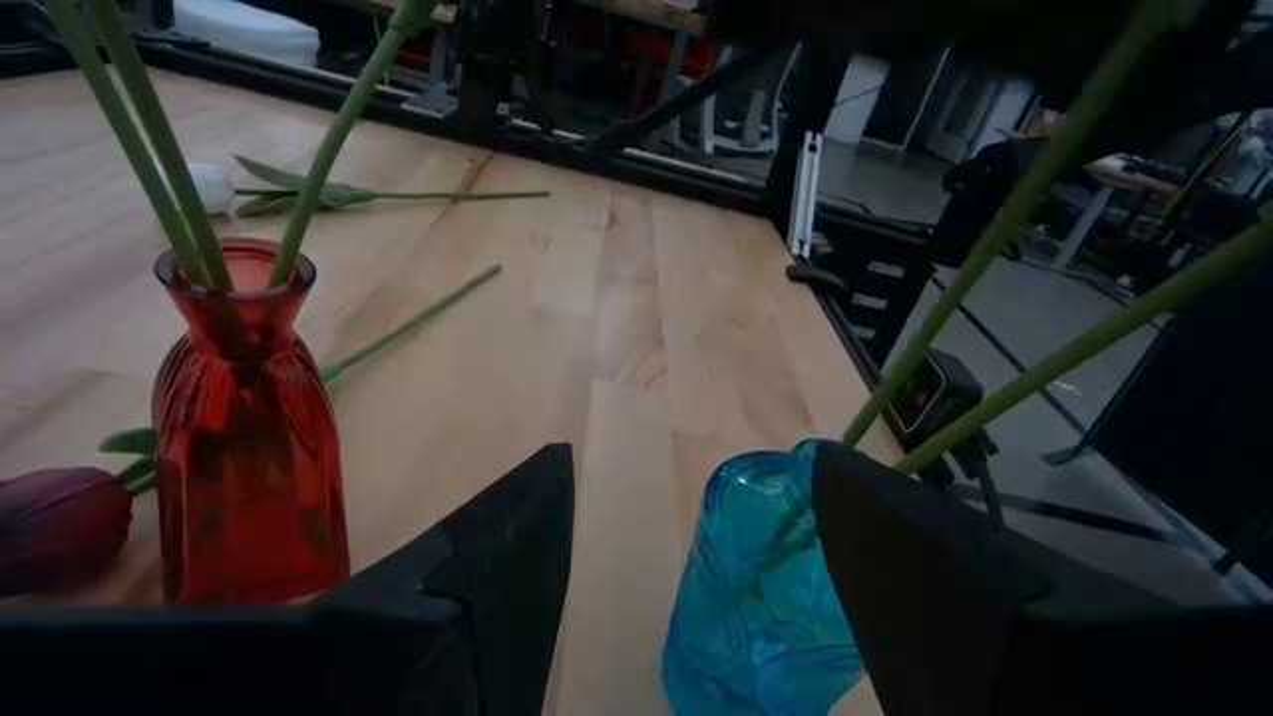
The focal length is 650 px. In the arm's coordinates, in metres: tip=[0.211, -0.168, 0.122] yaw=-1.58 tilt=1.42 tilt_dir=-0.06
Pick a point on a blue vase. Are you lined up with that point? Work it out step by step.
Blue vase: at (746, 595)
Where the gripper would land if it went straight down: below the picture
Error right in the picture ≈ 0.040 m
Error up in the picture ≈ 0.035 m
Picture right, in the arm's axes = (cos(yaw), sin(yaw)) = (cos(-1.58), sin(-1.58)) = (-0.009, -1.000)
Picture up, in the arm's axes = (-sin(yaw), cos(yaw)) = (1.000, -0.009)
Move = error right × picture right + error up × picture up = 0.040 × (-0.009, -1.000) + 0.035 × (1.000, -0.009) = (0.035, -0.040) m
Goal = tip + move = (0.211, -0.168) + (0.035, -0.040) = (0.246, -0.208) m
Length of the move = √(0.035² + (-0.040)²) = 0.053 m
Lined up (within 0.02 m)? 0.053 ≥ 0.02, so no
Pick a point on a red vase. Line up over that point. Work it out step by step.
Red vase: at (237, 430)
Where the gripper would land if it went straight down: below the picture
Error right in the picture ≈ -0.109 m
Error up in the picture ≈ 0.065 m
Picture right, in the arm's axes = (cos(yaw), sin(yaw)) = (cos(-1.58), sin(-1.58)) = (-0.009, -1.000)
Picture up, in the arm's axes = (-sin(yaw), cos(yaw)) = (1.000, -0.009)
Move = error right × picture right + error up × picture up = -0.109 × (-0.009, -1.000) + 0.065 × (1.000, -0.009) = (0.066, 0.108) m
Goal = tip + move = (0.211, -0.168) + (0.066, 0.108) = (0.277, -0.060) m
Length of the move = √(0.066² + 0.108²) = 0.127 m
Lined up to begin with (within 0.02 m)? 0.127 ≥ 0.02, so no
